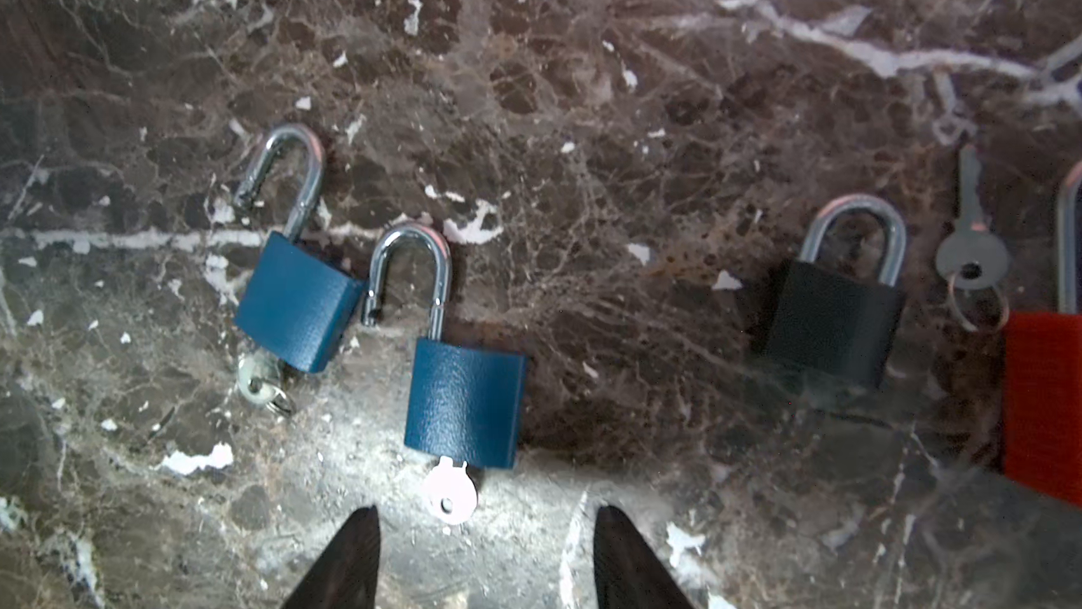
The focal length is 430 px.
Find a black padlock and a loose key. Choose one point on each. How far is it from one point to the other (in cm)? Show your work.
Black padlock: pixel (831, 323), depth ≈ 12.3 cm
Loose key: pixel (971, 247), depth ≈ 12.5 cm
Offset across the image ≈ 4.8 cm
Depth offset = 12.5 − 12.3 = 0.2 cm
Distance = √(offset across the image² + depth offset²) = √(4.8² + 0.2²) = 4.8 cm
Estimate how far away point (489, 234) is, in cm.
15.0
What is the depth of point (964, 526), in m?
0.13
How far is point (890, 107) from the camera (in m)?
0.13
